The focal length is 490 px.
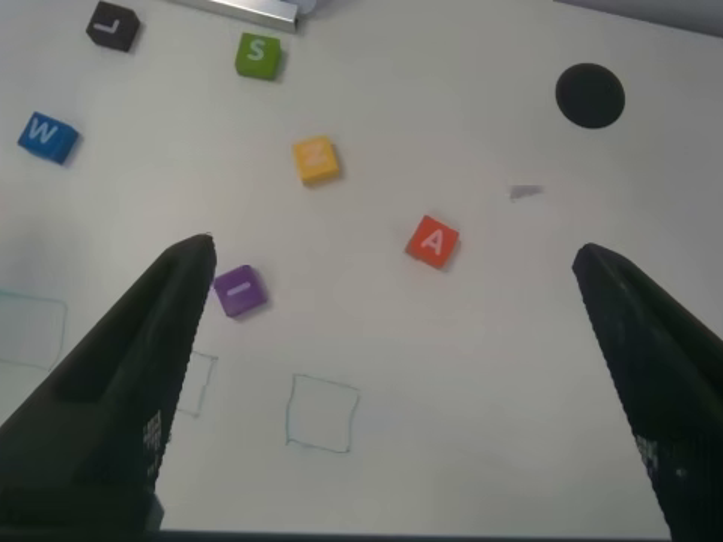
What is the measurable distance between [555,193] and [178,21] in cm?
34.0

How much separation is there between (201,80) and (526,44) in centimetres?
27.4

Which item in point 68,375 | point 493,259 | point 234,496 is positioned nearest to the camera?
point 68,375

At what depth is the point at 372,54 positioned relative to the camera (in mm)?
407

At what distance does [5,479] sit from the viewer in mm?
68

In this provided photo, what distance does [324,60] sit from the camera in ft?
1.326

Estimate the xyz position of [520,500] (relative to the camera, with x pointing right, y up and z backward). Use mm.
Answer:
(115, -167, -352)

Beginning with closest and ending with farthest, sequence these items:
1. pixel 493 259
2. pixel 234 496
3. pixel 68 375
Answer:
pixel 68 375 → pixel 234 496 → pixel 493 259

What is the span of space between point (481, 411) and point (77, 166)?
363 millimetres

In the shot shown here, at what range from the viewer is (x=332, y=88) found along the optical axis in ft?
1.314

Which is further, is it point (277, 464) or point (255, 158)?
point (255, 158)

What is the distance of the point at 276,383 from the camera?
358mm

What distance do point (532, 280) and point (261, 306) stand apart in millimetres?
210

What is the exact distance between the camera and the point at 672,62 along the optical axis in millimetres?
421

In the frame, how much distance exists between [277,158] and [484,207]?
16.8cm

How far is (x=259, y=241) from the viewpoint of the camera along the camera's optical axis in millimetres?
376

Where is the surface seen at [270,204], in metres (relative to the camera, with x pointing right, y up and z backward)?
(-0.071, 0.052, -0.381)

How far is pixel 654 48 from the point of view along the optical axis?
0.422m

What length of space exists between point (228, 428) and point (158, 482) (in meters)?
0.060

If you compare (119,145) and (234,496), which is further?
(119,145)

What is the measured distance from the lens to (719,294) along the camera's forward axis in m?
0.387

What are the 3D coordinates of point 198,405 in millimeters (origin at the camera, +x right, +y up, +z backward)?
(-119, -98, -352)

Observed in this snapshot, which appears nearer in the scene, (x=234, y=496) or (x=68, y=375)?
(x=68, y=375)
